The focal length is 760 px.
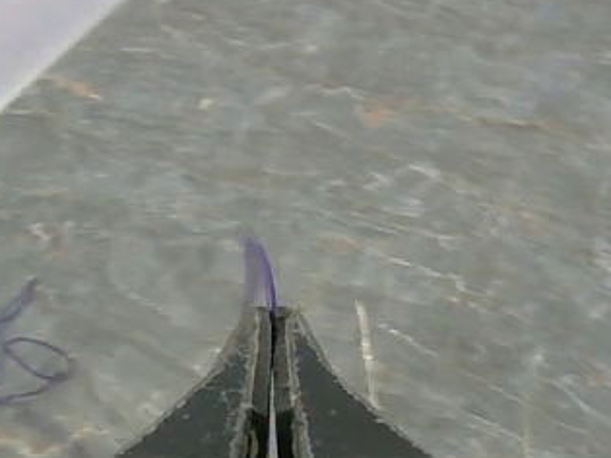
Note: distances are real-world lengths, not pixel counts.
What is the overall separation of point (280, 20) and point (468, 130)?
179 mm

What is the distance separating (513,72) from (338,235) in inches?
6.09

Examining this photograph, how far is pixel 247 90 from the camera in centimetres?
54.1

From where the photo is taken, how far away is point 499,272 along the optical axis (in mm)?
422

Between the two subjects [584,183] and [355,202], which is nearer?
[584,183]

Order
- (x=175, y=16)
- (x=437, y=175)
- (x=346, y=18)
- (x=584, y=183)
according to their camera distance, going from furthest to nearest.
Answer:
(x=175, y=16)
(x=346, y=18)
(x=437, y=175)
(x=584, y=183)

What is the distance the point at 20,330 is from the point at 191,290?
0.396 feet

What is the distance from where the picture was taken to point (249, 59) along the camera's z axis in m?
0.56

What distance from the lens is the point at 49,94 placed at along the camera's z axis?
0.60m

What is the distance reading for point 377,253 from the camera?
1.472 feet

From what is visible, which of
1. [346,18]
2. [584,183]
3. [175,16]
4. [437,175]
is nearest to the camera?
[584,183]

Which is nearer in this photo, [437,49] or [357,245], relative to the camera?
[357,245]

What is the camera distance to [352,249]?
454 mm

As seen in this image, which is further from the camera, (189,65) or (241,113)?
(189,65)

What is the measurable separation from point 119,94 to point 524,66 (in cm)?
29.5

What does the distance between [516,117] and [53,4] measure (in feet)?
1.38

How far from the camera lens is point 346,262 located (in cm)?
45.0

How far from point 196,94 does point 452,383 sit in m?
0.28

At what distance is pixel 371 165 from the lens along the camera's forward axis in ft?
1.57

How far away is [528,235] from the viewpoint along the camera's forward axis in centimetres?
42.8

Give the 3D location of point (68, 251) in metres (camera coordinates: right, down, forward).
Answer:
(-0.161, 0.015, 0.512)

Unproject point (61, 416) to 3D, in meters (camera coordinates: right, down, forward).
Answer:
(-0.147, 0.113, 0.450)

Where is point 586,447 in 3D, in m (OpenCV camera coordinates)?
(0.135, 0.105, 0.366)
